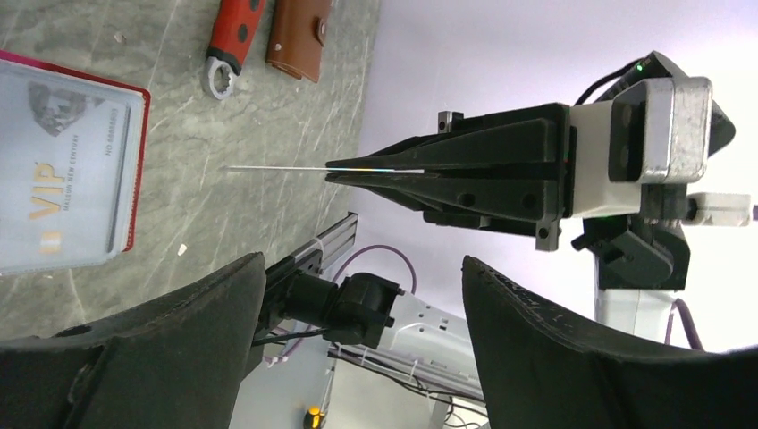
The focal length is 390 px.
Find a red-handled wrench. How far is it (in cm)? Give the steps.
Position in the image: (235, 26)
Opposite edges: (211, 40), (246, 51)
Span in the image = sqrt((246 - 211)^2 + (51 - 40)^2) = 37 px
Actual span: about 2.8 cm
Depth = focal length * actual span / span in the image = 390 * 2.8 / 37 = 29.5 cm
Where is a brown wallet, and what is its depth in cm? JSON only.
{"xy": [298, 29], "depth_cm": 36.8}
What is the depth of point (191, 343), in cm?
9.1
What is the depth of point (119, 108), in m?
0.203
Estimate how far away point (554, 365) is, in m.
0.071
